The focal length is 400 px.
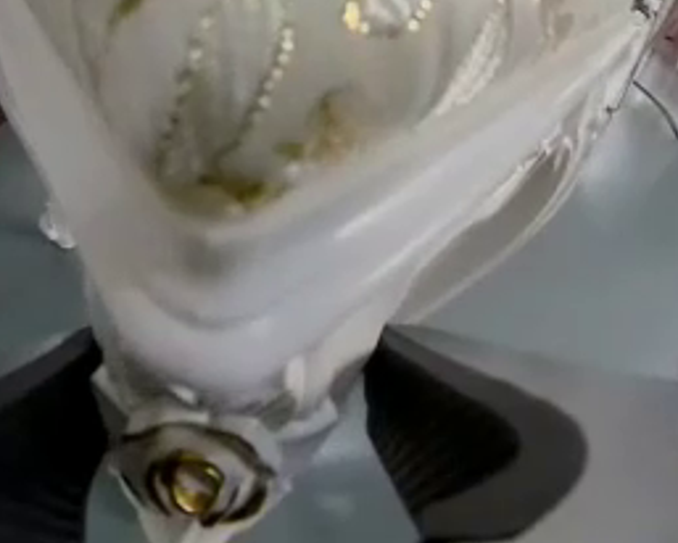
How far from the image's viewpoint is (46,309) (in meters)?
0.391

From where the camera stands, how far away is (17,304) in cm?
37.9

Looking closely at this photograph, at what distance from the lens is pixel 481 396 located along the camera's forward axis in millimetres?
85

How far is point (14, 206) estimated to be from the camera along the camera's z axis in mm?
433

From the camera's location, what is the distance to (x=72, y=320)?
0.398 metres

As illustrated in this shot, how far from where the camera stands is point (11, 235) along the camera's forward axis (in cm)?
41.3
